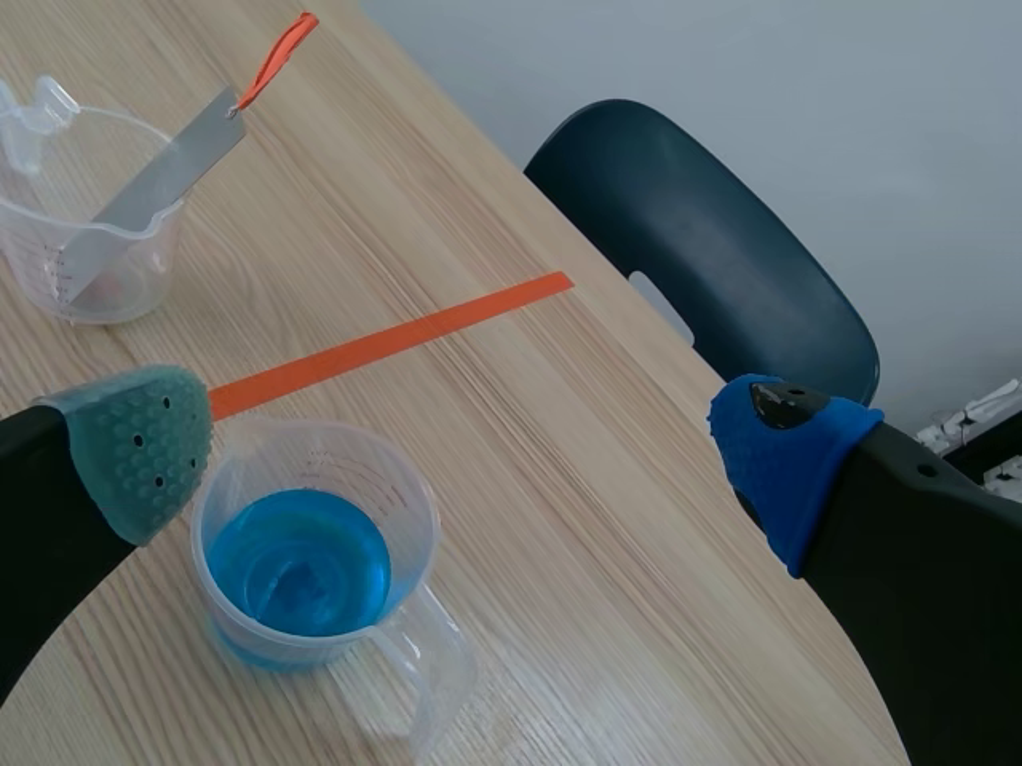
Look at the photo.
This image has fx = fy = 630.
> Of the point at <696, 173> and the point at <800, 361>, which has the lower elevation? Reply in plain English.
The one that's lower is the point at <800, 361>.
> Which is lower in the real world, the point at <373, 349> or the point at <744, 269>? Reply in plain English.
The one that's lower is the point at <373, 349>.
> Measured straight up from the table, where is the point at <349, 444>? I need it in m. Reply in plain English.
Measured up from the table, the point at <349, 444> is at 0.078 m.
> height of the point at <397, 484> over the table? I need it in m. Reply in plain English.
Measured up from the table, the point at <397, 484> is at 0.074 m.
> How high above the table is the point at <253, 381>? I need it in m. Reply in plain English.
Measured up from the table, the point at <253, 381> is at 0.000 m.
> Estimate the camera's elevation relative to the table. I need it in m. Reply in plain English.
The camera is 0.319 m above the table.
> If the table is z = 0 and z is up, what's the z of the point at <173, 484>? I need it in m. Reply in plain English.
Relative to the table, the height of the point at <173, 484> is 0.217 m.
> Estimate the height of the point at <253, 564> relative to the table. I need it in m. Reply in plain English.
Measured up from the table, the point at <253, 564> is at 0.017 m.
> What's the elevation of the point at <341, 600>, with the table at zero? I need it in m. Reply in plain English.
Relative to the table, the height of the point at <341, 600> is 0.017 m.
